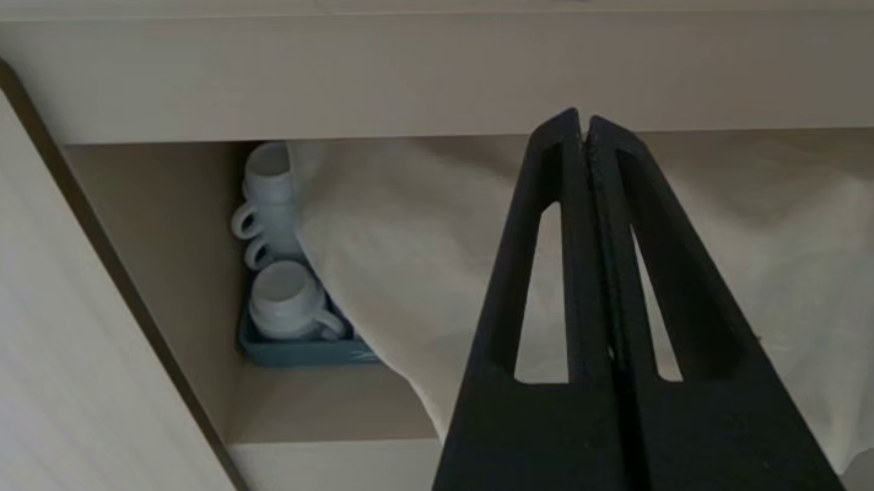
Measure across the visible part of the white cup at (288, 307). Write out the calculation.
True size ~ 8.3 cm
Edge pixels: (263, 269), (310, 341)
Size in the image = sqrt((310 - 263)**2 + (341 - 269)**2) = 86 px
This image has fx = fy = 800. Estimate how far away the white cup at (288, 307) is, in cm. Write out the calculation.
Depth = focal length * true size / size in the image = 800 * 8.3 / 86 = 77.2 cm
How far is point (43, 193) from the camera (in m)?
0.471
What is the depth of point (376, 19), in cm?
40.5
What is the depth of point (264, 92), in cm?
43.8
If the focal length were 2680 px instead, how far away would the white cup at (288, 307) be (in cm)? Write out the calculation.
Depth = focal length * true size / size in the image = 2680 * 8.3 / 86 = 258.7 cm
